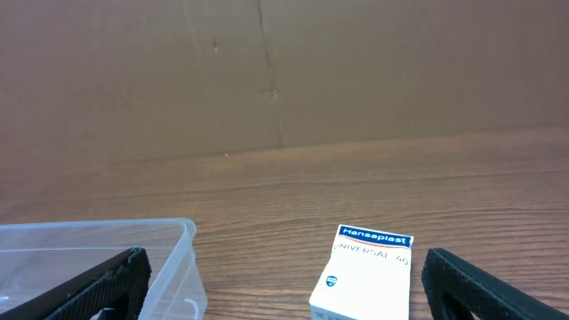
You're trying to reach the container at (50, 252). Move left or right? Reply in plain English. It's left for the container.
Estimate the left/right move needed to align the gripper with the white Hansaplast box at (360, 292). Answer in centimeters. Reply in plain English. About 6.7cm to the right.
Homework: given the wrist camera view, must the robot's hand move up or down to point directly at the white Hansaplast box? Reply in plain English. The answer is down.
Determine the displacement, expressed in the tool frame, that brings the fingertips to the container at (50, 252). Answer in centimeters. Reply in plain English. You'd move 26.3cm to the left, 15.8cm down and 17.6cm forward.
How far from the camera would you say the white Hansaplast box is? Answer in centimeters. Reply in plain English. About 24.5cm.
